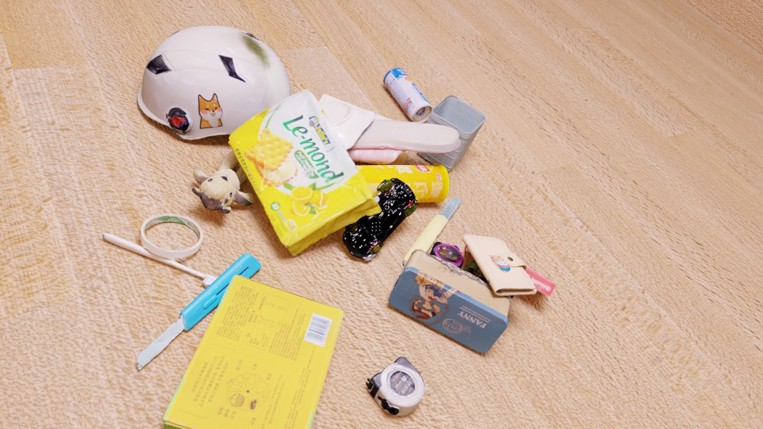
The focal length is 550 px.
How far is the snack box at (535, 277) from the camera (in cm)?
91.4
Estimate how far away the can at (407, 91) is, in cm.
118.1
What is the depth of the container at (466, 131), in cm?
107.4
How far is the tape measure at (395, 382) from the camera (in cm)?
72.9
